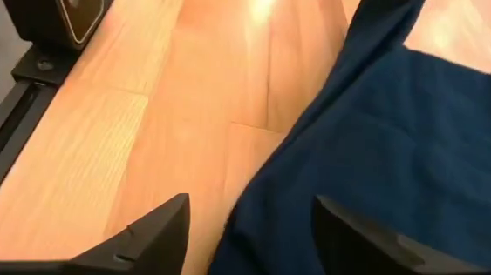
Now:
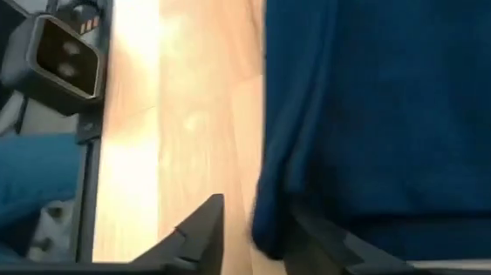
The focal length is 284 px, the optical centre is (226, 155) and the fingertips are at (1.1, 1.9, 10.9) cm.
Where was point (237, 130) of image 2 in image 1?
[229, 165]
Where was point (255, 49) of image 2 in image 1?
[263, 105]
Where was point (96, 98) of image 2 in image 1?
[80, 45]
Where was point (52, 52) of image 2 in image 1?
out of view
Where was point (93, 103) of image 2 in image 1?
[73, 49]
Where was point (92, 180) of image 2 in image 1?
[19, 130]
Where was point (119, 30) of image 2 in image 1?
out of view
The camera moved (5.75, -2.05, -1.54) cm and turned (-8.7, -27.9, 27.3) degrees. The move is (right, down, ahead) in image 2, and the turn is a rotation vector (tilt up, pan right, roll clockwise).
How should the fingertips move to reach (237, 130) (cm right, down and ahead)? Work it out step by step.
Match in image 1: (229, 165)
Lens distortion: small
With the camera's turn undone = (229, 165) rotated by (8.7, 27.9, -27.3) degrees = (369, 82)
Disparity in x = 369 - 237 = 132 px
Pixels from centre = 369 - 226 = 143 px
Depth = (focal length * move right - pixels from centre * move ahead) / disparity = (284 * 5.75 - 143 * (-1.54)) / 132 = (1633 - (-220.22)) / 132 = 1853.22 / 132 = 14.0 cm
Right of the camera = (x - centre x) * depth / focal length = (237 - 226) * 14.0 / 284 = 0.5 cm
Down from the camera = (y - centre y) * depth / focal length = (130 - 155) * 14.0 / 284 = -1.2 cm
From the fingertips = (right, down, depth) - fingertips = (0.5, -1.2, 14.0) - (1.1, 1.9, 10.9) = (-0.6, -3.1, 3.1) cm
Between the fingers? no
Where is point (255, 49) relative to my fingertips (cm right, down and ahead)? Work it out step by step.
Match in image 1: (263, 105)
Lens distortion: small
With the camera's turn undone = (263, 105) rotated by (8.7, 27.9, -27.3) degrees = (378, -6)
Disparity in x = 378 - 255 = 123 px
Pixels from centre = 378 - 226 = 152 px
Depth = (focal length * move right - pixels from centre * move ahead) / disparity = (284 * 5.75 - 152 * (-1.54)) / 123 = (1633 - (-234.08)) / 123 = 1867.08 / 123 = 15.2 cm
Right of the camera = (x - centre x) * depth / focal length = (255 - 226) * 15.2 / 284 = 1.6 cm
Down from the camera = (y - centre y) * depth / focal length = (49 - 155) * 15.2 / 284 = -5.7 cm
From the fingertips = (right, down, depth) - fingertips = (1.6, -5.7, 15.2) - (1.1, 1.9, 10.9) = (0.5, -7.6, 4.3) cm
Between the fingers? no
